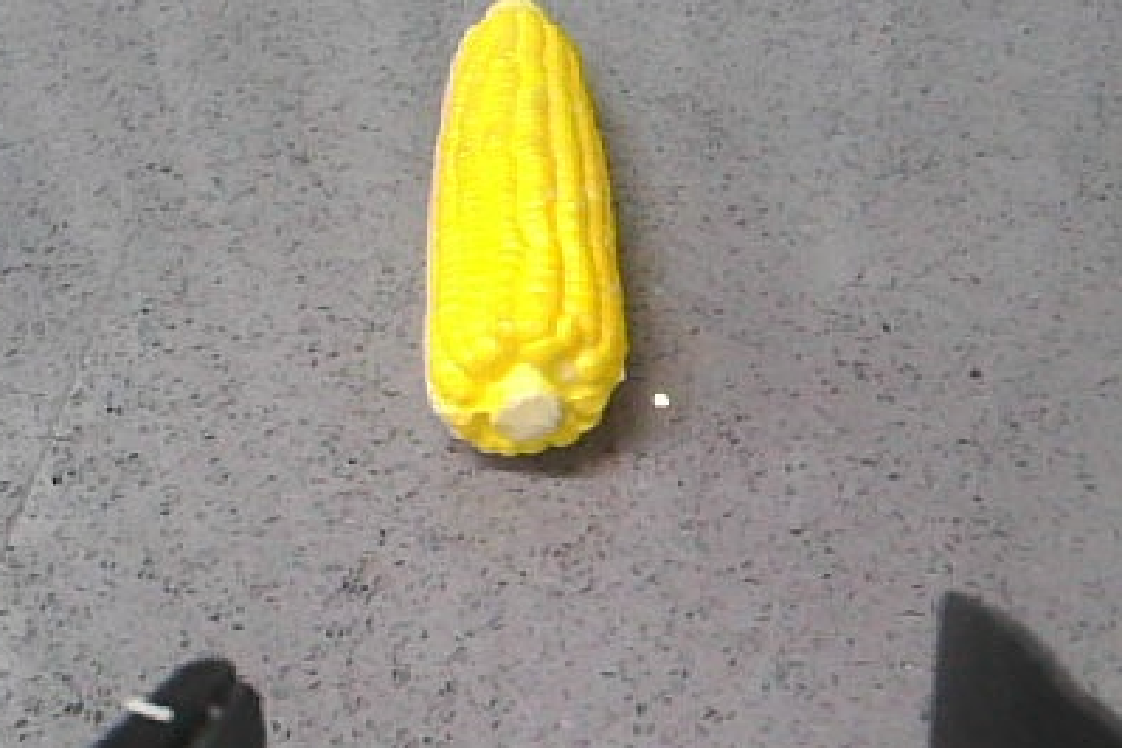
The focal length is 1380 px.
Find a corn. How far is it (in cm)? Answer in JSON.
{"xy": [521, 276], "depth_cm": 32.1}
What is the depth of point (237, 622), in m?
0.314
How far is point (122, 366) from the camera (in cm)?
36.9
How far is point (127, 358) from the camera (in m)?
0.371
